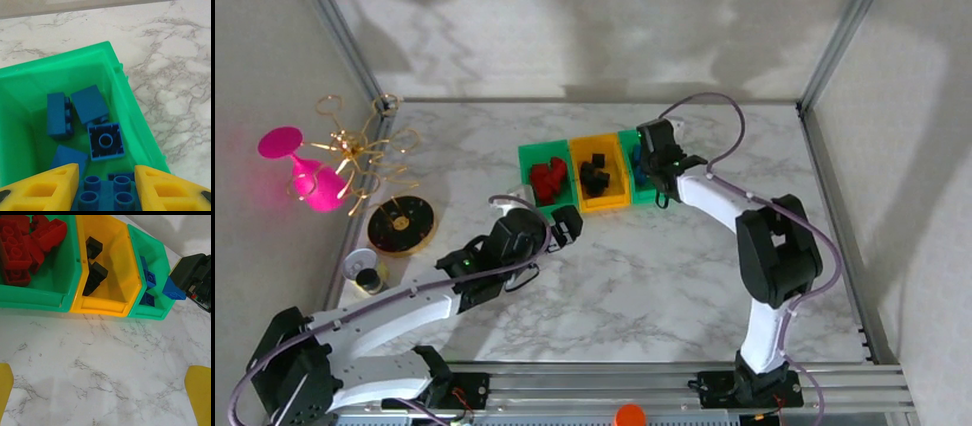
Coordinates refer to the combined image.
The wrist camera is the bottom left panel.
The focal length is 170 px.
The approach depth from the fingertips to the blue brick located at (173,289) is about 21.1 cm.
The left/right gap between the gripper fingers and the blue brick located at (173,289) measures 12.4 cm to the right.
